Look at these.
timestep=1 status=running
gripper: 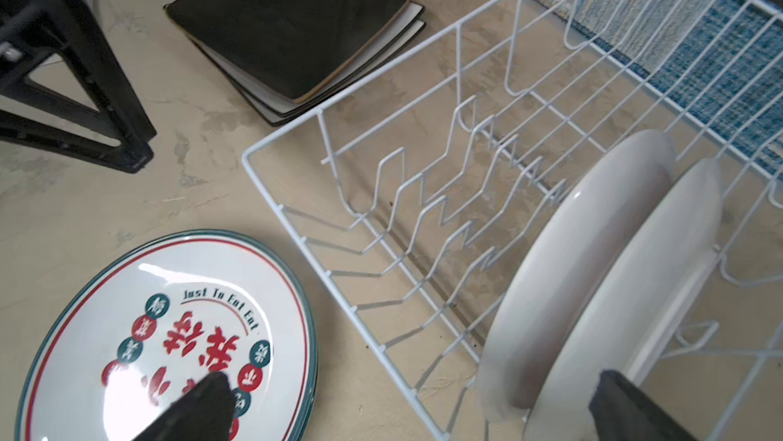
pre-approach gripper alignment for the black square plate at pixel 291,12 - 0.133 m to the left, 0.060 m up
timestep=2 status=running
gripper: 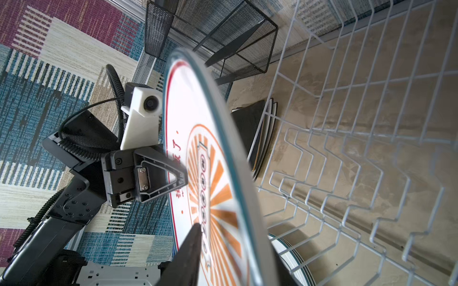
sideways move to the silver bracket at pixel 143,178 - 0.103 m to the left
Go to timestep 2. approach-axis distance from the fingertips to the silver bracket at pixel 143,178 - 0.101 m
